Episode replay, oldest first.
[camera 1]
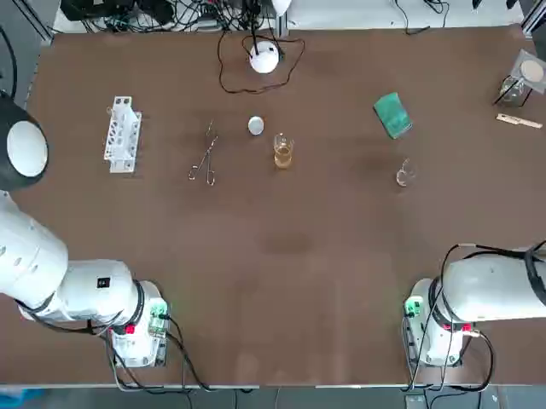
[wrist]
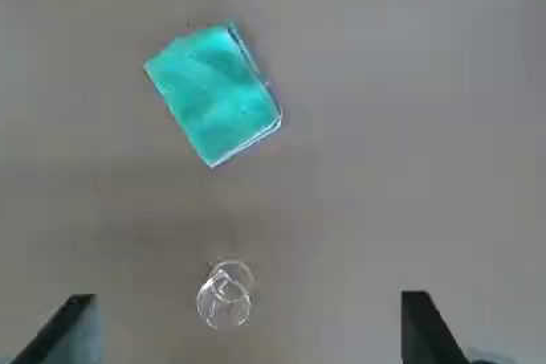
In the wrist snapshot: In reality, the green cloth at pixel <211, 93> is 11.7 centimeters wide.
